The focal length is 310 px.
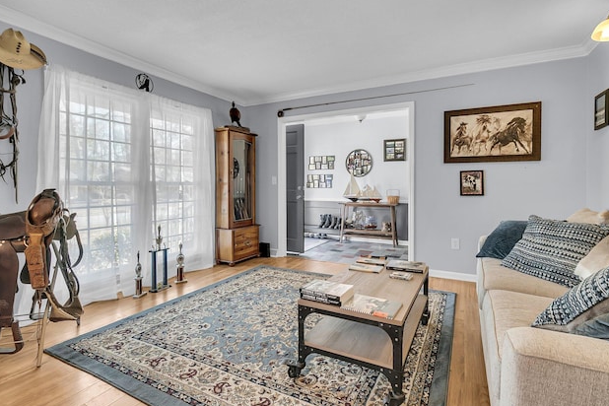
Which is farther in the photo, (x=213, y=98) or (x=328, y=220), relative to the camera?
(x=328, y=220)

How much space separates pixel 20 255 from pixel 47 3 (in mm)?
2006

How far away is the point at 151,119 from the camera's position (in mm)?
3572

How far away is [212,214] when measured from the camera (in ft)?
14.2

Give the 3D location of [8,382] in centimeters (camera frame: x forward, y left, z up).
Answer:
(174, 166, -101)

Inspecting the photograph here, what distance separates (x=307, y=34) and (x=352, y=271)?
2130mm

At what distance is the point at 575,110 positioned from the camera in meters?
3.13

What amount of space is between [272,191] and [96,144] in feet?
8.06

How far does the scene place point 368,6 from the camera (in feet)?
7.79

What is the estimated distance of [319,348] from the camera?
67.2 inches

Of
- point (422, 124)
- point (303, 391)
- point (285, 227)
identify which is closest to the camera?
point (303, 391)

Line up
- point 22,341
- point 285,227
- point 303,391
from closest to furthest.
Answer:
point 303,391, point 22,341, point 285,227

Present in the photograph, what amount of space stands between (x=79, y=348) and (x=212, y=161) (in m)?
2.68

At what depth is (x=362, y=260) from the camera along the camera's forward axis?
261 centimetres

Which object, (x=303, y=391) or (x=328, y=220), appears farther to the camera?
(x=328, y=220)

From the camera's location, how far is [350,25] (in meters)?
2.65

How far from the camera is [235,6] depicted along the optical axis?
2.38 metres

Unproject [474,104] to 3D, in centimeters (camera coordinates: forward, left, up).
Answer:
(353, -195, 112)

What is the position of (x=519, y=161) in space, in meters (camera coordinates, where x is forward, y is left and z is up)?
(3.35, -2.34, 0.46)

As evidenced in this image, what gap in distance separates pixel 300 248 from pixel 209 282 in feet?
6.13

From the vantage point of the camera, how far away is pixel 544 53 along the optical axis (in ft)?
10.5

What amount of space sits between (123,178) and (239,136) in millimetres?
1733

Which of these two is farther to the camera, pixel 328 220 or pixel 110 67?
pixel 328 220
